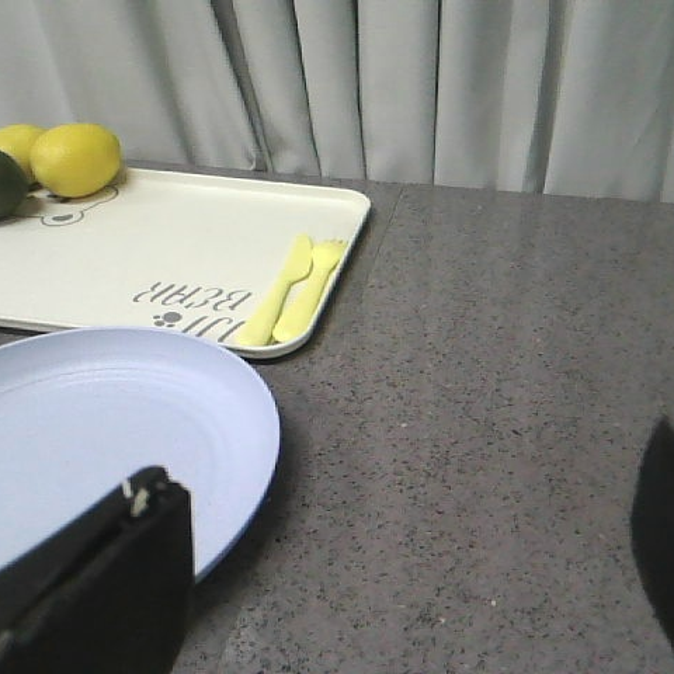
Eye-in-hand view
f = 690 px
- How far is the plate @ (58, 413) from me, looking through this camera, in cm? Round it.
- About 42 centimetres
- Relative to where the hand is now, is the plate @ (58, 413) left or right?
- Left
- Tell me if the yellow plastic fork @ (295, 319) is further right than the fingers.
- No
- Tell me how much farther the gripper must advance to line up with the yellow plastic fork @ (295, 319). (in cm) Round it.
- About 36 centimetres
